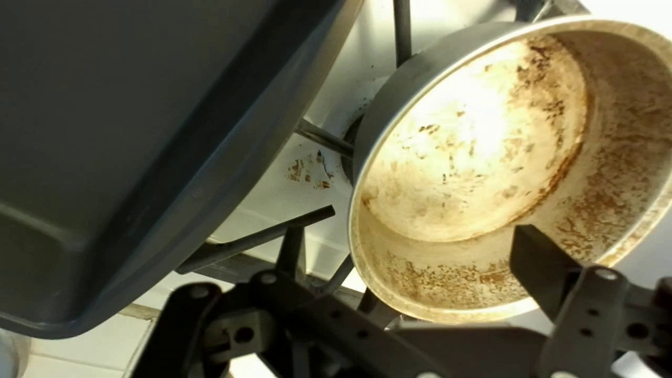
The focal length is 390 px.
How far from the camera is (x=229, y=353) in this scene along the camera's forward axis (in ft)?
0.367

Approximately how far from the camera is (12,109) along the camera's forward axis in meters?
0.177

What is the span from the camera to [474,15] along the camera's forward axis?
0.222 meters

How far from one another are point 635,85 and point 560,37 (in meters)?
0.041

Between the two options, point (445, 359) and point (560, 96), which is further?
point (560, 96)

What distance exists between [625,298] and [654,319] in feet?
0.048

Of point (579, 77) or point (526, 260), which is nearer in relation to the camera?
point (526, 260)

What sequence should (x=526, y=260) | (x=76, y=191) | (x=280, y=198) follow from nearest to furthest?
(x=526, y=260) < (x=76, y=191) < (x=280, y=198)

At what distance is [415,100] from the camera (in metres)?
0.140

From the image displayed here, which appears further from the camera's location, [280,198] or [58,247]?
[280,198]

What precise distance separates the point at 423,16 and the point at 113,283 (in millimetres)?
209

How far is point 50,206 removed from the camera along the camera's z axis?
0.657ft

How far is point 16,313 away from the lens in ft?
0.564

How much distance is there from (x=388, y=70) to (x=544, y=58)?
0.084m

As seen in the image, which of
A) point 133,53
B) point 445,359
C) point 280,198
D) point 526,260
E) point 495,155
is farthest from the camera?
point 280,198

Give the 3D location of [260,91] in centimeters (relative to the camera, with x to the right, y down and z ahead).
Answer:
(-2.9, -3.7, 14.2)

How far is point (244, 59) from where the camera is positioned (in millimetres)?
170

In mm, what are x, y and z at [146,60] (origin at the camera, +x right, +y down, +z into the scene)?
(-86, -59, 173)

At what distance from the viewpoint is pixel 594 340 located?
0.082 meters

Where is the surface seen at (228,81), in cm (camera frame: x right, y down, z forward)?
(-5.0, -5.0, 17.4)

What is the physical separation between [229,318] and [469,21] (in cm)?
20.7

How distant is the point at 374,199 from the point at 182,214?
0.112 metres

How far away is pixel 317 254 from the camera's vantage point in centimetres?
29.9
